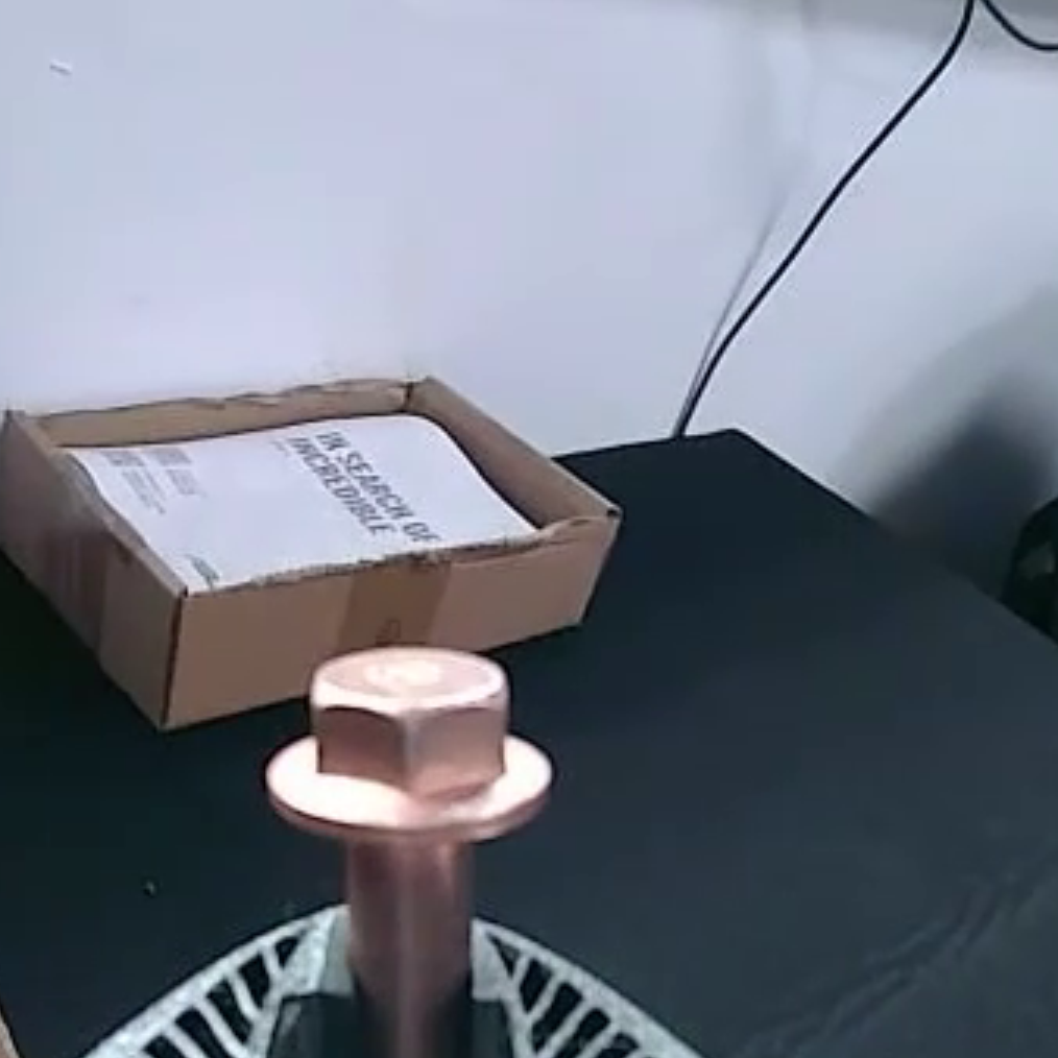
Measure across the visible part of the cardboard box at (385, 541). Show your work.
Physical size ≈ 20.6 cm
Edges: (30, 575), (619, 520)
Size in the image = √((619 - 30)² + (575 - 520)²) = 592 px
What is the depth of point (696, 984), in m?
0.42
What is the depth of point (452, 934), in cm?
11.4
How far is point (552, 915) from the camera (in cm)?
42.7
